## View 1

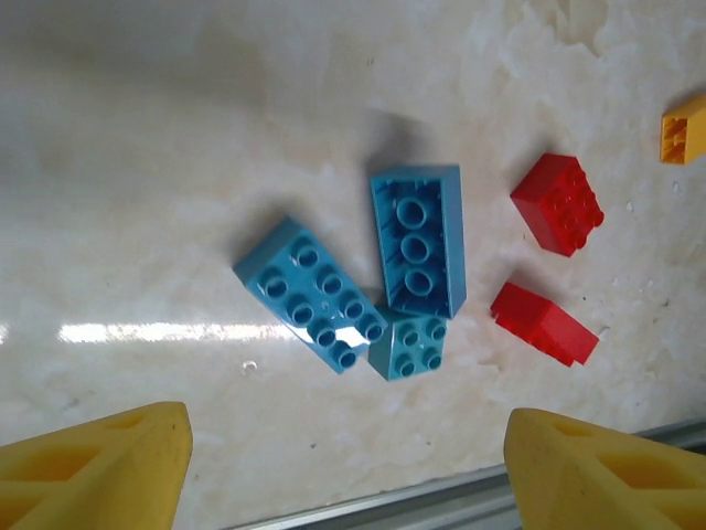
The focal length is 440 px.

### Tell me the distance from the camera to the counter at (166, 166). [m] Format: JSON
{"result_m": 0.150}

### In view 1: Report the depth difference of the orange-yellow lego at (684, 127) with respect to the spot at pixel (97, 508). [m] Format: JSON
{"result_m": 0.205}

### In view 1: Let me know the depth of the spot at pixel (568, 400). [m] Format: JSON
{"result_m": 0.327}

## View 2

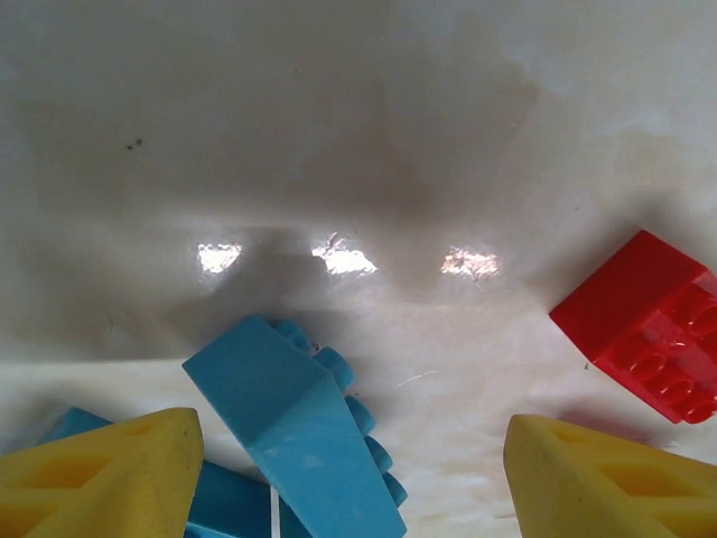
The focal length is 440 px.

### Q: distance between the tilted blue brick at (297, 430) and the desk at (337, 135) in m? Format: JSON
{"result_m": 0.055}

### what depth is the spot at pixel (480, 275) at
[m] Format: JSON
{"result_m": 0.108}

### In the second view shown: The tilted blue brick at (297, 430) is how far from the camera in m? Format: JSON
{"result_m": 0.079}

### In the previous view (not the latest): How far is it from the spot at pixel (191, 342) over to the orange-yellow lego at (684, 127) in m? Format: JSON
{"result_m": 0.311}

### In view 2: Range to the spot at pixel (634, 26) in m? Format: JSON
{"result_m": 0.083}

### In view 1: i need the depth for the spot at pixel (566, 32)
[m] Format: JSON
{"result_m": 0.214}

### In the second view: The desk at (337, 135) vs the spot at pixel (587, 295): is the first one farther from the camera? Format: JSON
{"result": false}

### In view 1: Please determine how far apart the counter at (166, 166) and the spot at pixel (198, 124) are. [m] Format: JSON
{"result_m": 0.018}

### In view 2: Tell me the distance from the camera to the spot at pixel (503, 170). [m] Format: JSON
{"result_m": 0.094}

